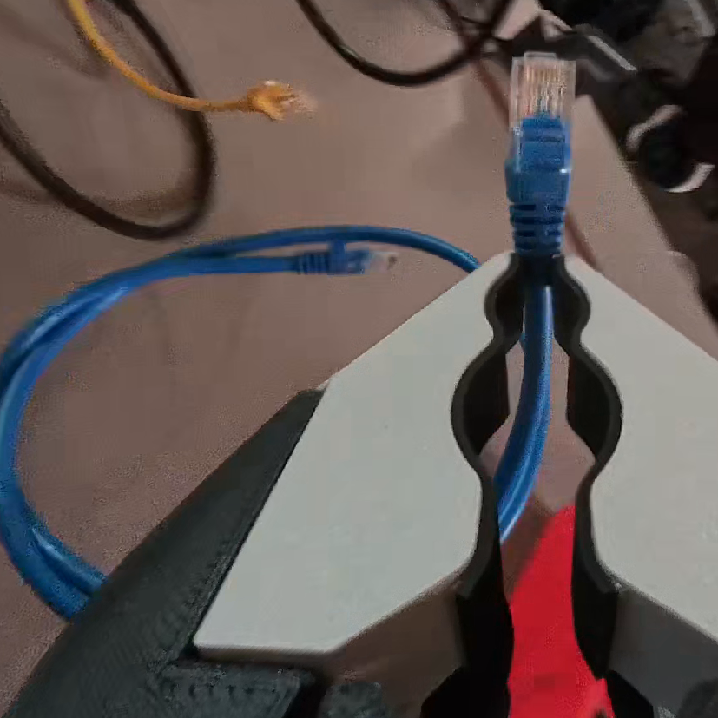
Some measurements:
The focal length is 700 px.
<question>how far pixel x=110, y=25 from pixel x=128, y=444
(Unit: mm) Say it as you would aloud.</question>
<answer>two hundred thirteen millimetres</answer>
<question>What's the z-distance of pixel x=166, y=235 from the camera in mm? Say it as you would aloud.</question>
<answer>three hundred fifty-two millimetres</answer>
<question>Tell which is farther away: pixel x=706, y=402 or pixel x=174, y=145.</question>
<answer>pixel x=174, y=145</answer>
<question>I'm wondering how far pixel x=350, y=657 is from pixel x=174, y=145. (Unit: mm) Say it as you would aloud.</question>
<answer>three hundred forty-eight millimetres</answer>
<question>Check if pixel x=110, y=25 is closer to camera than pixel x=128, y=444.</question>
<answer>no</answer>
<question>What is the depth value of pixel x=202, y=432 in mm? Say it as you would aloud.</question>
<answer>three hundred thirty-one millimetres</answer>
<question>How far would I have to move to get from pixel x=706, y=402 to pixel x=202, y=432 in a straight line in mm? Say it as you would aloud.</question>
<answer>two hundred sixty-nine millimetres</answer>
